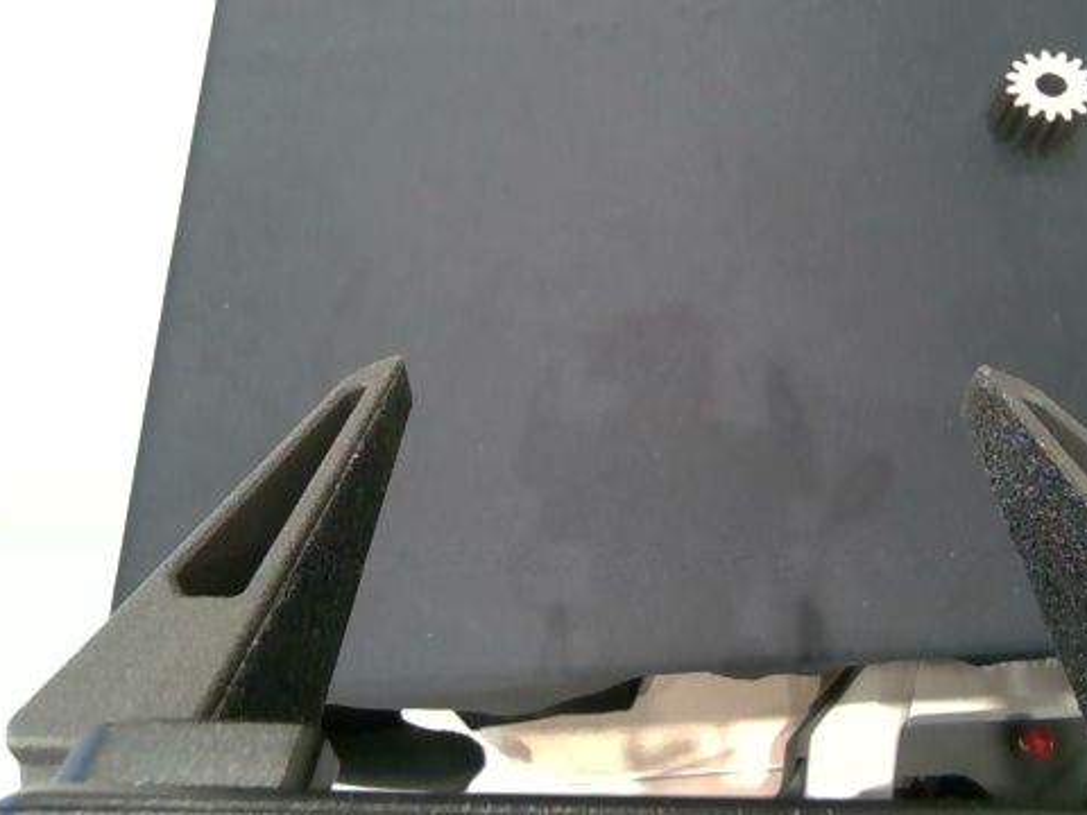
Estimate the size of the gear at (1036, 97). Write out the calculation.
True size ~ 3.9 cm
Edge pixels: (1005, 83), (1081, 118)
Size in the image = sqrt((1081 - 1005)**2 + (118 - 83)**2) = 84 px
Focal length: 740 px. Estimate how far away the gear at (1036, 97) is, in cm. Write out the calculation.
Distance = focal length * true size / size in the image = 740 * 3.9 / 84 = 34.4 cm
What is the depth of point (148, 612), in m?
0.074
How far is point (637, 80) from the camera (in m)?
0.404
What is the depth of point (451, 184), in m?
0.392
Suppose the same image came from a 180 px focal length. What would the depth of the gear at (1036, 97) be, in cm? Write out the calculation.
Distance = focal length * true size / size in the image = 180 * 3.9 / 84 = 8.4 cm
